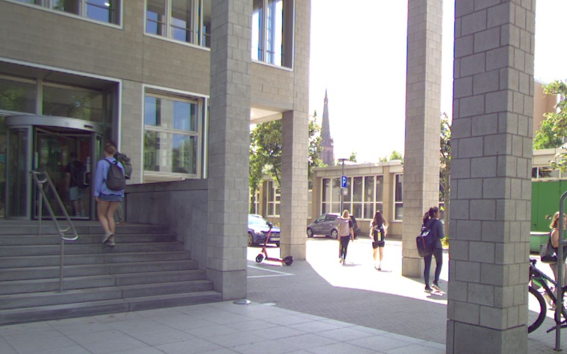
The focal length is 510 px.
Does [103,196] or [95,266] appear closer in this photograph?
[95,266]

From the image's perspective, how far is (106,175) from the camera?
941cm

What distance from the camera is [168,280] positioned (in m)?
9.05

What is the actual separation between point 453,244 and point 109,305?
5280 millimetres

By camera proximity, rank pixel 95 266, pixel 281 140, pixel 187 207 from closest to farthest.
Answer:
pixel 95 266 → pixel 187 207 → pixel 281 140

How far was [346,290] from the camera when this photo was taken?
9662mm

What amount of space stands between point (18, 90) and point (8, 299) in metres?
10.9

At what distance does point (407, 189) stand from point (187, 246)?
5646 mm

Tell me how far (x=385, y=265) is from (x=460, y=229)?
35.0ft

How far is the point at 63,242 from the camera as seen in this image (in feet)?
30.2

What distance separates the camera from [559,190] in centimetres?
2458

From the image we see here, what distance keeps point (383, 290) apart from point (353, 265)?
17.9 feet

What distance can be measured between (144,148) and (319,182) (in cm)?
2446

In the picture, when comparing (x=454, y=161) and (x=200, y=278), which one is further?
(x=200, y=278)

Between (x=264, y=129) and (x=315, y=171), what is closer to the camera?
(x=264, y=129)

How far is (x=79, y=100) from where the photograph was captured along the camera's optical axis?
57.9ft

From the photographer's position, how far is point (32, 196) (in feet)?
45.8

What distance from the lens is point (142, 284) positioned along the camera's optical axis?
344 inches

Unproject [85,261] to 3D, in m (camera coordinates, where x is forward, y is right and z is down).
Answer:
(8.92, -3.33, 1.39)

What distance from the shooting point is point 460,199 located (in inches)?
199

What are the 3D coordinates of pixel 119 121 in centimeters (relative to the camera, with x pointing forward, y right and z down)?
(1356, -413, -134)

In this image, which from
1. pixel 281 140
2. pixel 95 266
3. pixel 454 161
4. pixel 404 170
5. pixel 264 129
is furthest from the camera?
pixel 264 129

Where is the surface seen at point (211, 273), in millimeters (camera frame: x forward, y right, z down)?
(9298, -1289, 1698)
